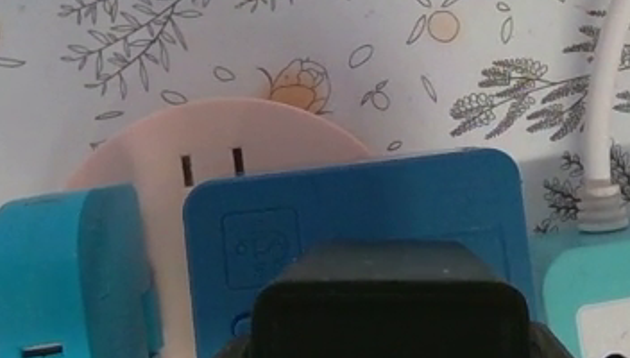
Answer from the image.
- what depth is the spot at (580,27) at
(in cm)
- About 21.9 centimetres
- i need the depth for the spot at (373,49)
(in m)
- About 0.221 metres
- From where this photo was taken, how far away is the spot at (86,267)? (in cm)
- About 14.3 centimetres
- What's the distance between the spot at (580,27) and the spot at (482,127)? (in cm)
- About 4.2 centimetres
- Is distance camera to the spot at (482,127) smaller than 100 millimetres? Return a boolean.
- False
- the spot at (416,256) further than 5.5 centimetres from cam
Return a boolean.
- True
